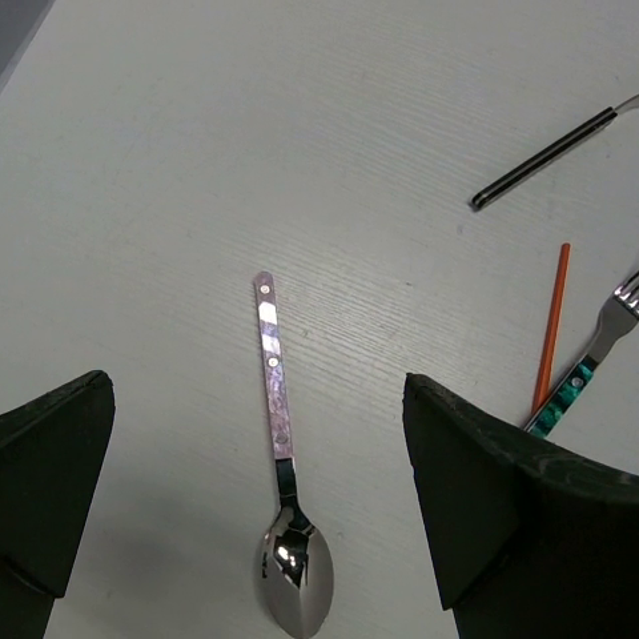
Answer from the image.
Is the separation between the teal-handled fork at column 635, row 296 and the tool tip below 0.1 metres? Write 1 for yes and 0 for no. 0
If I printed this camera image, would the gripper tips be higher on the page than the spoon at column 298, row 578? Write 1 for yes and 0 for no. 1.
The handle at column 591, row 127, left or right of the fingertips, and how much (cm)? Right: 21.7 centimetres.
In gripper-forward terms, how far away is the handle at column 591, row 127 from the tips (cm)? 24.4 centimetres.
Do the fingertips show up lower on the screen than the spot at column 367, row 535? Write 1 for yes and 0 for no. 0.
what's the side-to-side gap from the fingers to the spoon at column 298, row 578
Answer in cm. Right: 1.8 centimetres.
